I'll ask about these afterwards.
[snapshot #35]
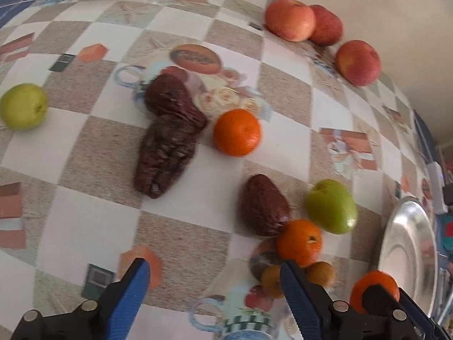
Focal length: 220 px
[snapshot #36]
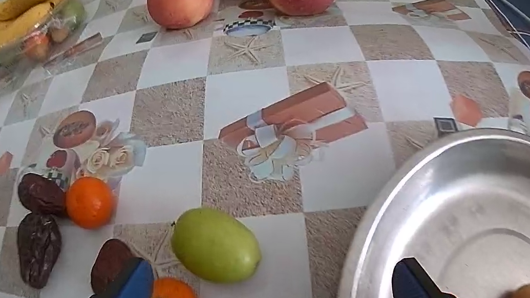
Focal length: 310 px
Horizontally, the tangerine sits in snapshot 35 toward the right.
